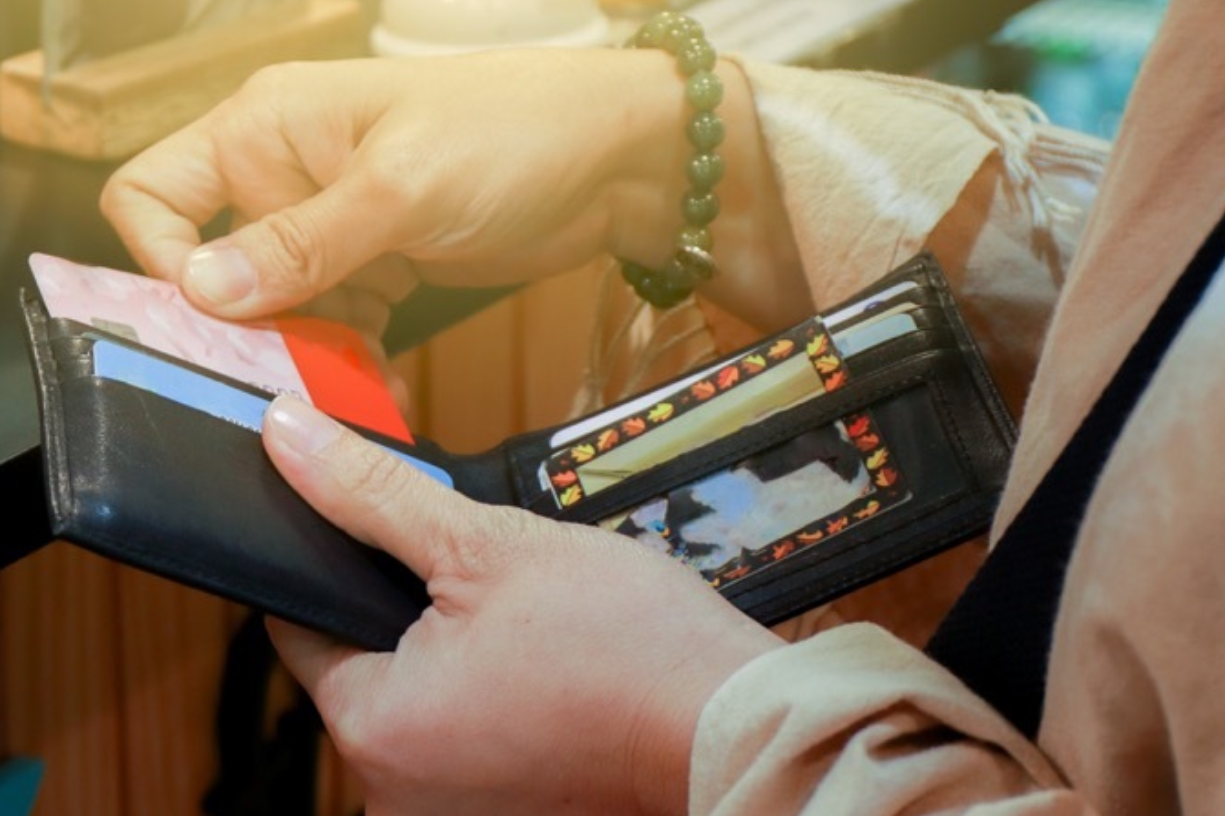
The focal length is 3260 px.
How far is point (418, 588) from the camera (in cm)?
72.6
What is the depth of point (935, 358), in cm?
75.8
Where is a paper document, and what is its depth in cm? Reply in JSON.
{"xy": [796, 11], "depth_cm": 104.1}
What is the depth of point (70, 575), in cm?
85.9
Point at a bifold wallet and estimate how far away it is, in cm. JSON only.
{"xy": [645, 464], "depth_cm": 75.6}
